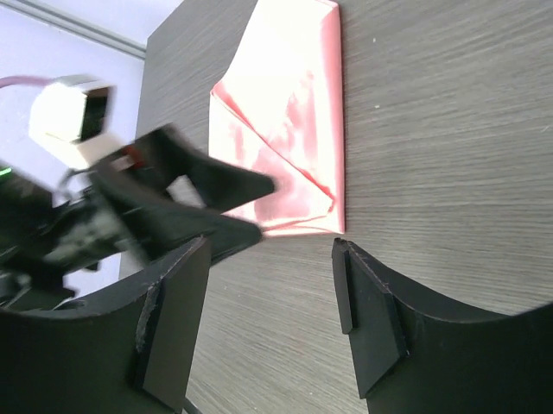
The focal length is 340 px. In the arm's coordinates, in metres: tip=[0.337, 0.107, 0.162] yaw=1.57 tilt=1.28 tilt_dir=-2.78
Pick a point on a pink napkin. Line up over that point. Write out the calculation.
Pink napkin: at (275, 103)
Where the gripper would land: (429, 263)
Gap right in the image ≈ -0.163 m
Gap up in the image ≈ 0.196 m
Image right, in the arm's axes = (cos(yaw), sin(yaw)) = (cos(1.57), sin(1.57)) = (0.001, 1.000)
Image up, in the arm's axes = (-sin(yaw), cos(yaw)) = (-1.000, 0.001)
Move = gap right * image right + gap up * image up = -0.163 * (0.001, 1.000) + 0.196 * (-1.000, 0.001) = (-0.196, -0.163) m
Goal = tip + move = (0.337, 0.107) + (-0.196, -0.163) = (0.141, -0.056) m
Length of the move = sqrt((-0.196)^2 + (-0.163)^2) = 0.255 m
Lined up already (within 0.02 m)? 0.255 >= 0.02, so no
